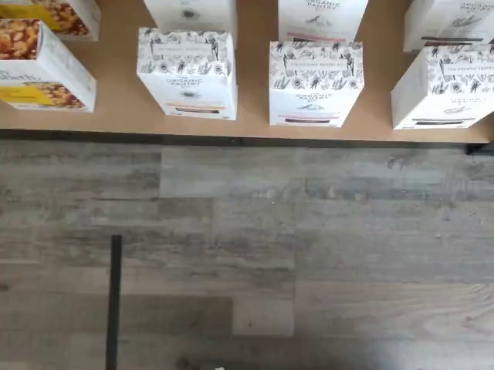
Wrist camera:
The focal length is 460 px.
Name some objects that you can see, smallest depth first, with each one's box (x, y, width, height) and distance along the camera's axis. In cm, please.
white patterned box: [391, 45, 103, 84]; 59.0 cm
white patterned box: [269, 42, 95, 85]; 60.2 cm
white patterned box: [137, 28, 101, 92]; 60.7 cm
yellow brown food box: [0, 19, 96, 93]; 62.7 cm
white patterned box: [279, 0, 89, 42]; 68.1 cm
white patterned box: [404, 0, 90, 52]; 71.1 cm

